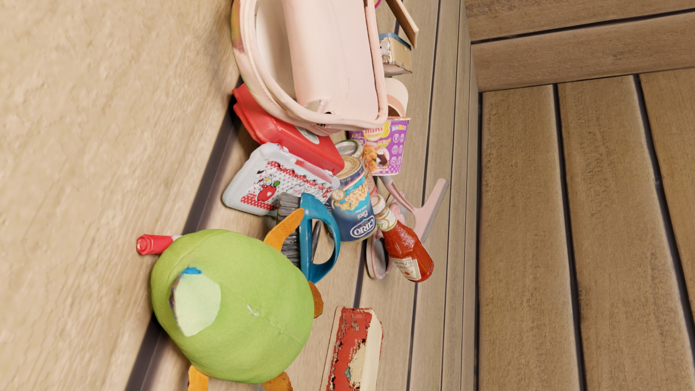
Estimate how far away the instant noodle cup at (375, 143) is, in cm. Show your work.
Edges: (348, 136), (406, 136)
Actual size ≈ 9.9 cm
Size in the image = 406 - 348 = 58 px
Focal length ≈ 500 px
Distance from the camera = focal length × actual size / size in the image = 500 × 9.9 / 58 = 85.3 cm
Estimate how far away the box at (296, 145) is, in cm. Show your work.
Edges: (243, 83), (243, 211)
Actual size ≈ 15.2 cm
Size in the image = 211 - 83 = 128 px
Distance from the camera = focal length × actual size / size in the image = 500 × 15.2 / 128 = 59.4 cm
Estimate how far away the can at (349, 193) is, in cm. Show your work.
Edges: (343, 156), (360, 240)
Actual size ≈ 12.7 cm
Size in the image = √((360 - 343)² + (240 - 156)²) = 86 px
Distance from the camera = focal length × actual size / size in the image = 500 × 12.7 / 86 = 73.8 cm
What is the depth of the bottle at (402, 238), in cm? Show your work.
Edges: (371, 195), (424, 281)
Actual size ≈ 17.0 cm
Size in the image = √((424 - 371)² + (281 - 195)²) = 101 px
Distance from the camera = focal length × actual size / size in the image = 500 × 17.0 / 101 = 84.2 cm
